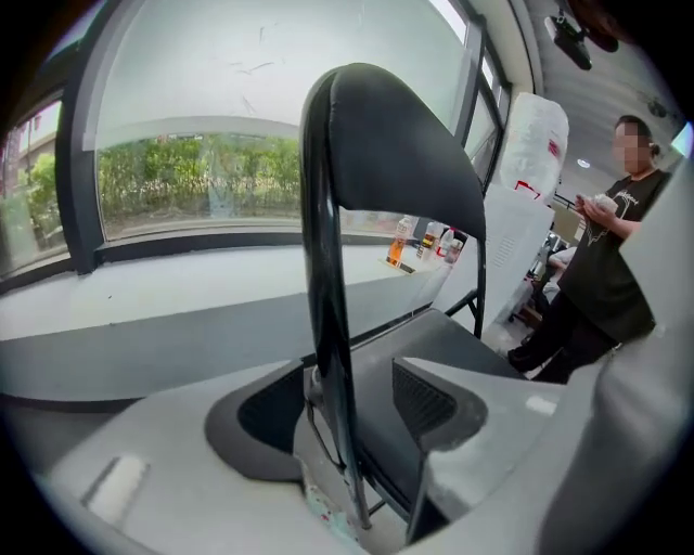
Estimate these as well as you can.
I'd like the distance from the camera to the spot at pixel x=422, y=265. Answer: 0.757 m
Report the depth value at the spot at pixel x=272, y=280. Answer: 0.384 m
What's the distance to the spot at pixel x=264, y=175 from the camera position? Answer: 0.472 m
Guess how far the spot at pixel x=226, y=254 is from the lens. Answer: 0.424 m
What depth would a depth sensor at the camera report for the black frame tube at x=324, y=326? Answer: 0.092 m
